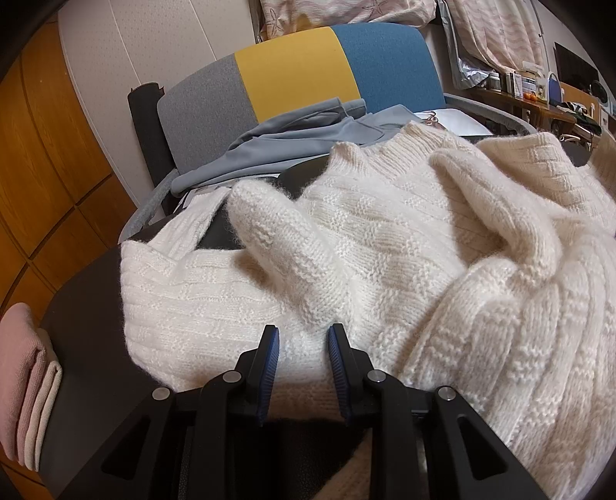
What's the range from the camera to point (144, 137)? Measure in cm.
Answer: 76cm
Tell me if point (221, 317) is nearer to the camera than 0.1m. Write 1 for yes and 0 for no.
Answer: 0
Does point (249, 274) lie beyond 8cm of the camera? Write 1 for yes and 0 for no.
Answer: 1
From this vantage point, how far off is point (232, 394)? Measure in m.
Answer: 0.07m
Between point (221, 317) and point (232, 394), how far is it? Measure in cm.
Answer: 9cm
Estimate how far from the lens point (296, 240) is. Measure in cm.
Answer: 13cm
